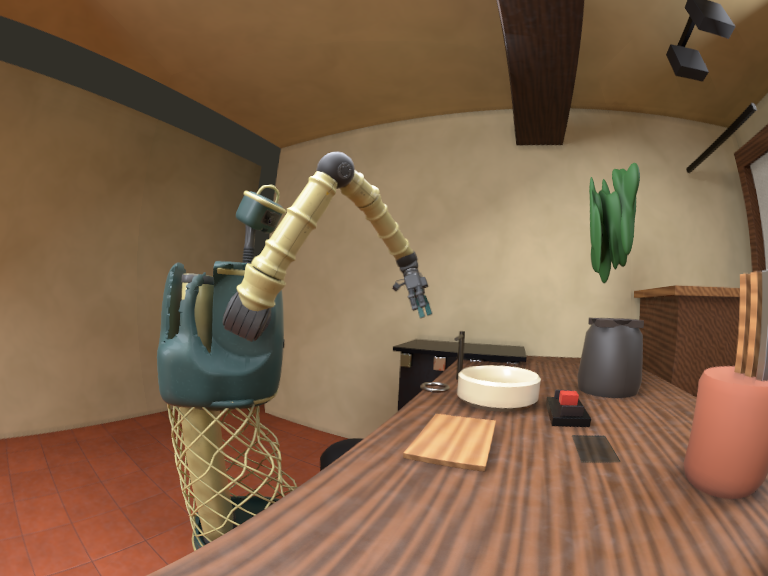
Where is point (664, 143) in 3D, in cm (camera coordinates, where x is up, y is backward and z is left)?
(116.4, -162.7, -225.9)

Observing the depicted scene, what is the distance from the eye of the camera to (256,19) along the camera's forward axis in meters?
1.280

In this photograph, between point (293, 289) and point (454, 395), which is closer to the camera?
point (454, 395)

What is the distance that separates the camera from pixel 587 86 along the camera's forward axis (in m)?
1.638

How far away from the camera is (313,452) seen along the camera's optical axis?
2.276 meters

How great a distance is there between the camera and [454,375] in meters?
1.428

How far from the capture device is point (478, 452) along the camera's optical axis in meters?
0.611

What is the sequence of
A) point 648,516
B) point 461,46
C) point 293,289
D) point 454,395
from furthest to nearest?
point 293,289 > point 461,46 > point 454,395 > point 648,516

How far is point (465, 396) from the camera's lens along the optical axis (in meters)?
0.983

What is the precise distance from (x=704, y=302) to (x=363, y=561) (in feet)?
6.310

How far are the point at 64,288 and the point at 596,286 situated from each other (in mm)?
4129

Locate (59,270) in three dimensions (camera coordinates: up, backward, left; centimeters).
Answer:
(14.2, -157.6, 262.8)

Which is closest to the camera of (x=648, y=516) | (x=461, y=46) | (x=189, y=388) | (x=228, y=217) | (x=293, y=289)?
(x=648, y=516)

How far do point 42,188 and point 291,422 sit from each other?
316.9cm

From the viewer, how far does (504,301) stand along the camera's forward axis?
216.2cm

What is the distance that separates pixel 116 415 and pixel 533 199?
4036mm

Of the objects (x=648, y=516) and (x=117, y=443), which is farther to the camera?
(x=117, y=443)

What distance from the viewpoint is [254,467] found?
6.235 feet

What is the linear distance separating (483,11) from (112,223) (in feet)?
10.587

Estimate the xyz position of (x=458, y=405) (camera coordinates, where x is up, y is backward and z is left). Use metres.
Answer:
(-0.394, -0.988, -0.250)

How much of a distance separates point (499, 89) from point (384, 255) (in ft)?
5.343

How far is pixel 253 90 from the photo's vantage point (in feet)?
6.655

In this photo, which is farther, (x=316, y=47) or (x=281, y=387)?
(x=281, y=387)
